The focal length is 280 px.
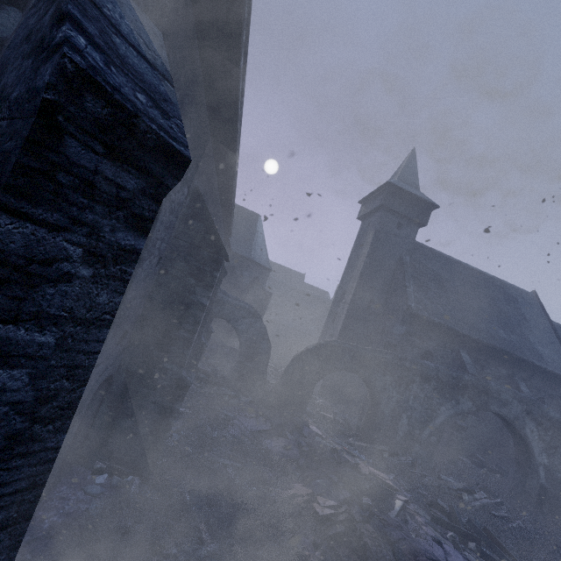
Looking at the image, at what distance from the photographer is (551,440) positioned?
1285 cm

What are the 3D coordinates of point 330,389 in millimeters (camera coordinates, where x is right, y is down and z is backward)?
(3225, 7106, -18266)

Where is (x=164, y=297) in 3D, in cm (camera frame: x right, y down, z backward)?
(-250, 37, -603)

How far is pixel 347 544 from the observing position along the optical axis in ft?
18.3

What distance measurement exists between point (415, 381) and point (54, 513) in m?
12.5

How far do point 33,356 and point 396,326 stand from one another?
17.6 m

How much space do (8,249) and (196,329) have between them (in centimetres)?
514

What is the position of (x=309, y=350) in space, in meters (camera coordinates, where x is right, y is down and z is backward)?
(1.27, 3.02, -12.15)

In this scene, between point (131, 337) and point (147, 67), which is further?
point (131, 337)

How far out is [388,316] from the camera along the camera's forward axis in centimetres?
1828

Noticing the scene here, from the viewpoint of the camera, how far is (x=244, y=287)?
22438mm

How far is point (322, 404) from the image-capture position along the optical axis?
15930 mm

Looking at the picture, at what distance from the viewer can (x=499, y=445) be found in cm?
1712

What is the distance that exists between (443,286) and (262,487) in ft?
59.0

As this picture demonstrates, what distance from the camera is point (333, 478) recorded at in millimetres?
7848

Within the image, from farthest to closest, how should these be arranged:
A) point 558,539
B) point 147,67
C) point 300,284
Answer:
1. point 300,284
2. point 558,539
3. point 147,67

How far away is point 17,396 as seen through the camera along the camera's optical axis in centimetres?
130

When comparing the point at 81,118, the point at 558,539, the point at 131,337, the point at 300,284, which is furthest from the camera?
the point at 300,284

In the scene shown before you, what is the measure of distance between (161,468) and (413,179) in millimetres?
23152

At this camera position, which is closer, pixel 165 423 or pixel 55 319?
pixel 55 319

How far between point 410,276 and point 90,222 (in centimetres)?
1960

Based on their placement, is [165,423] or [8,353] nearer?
[8,353]

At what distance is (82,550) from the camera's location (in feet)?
12.9
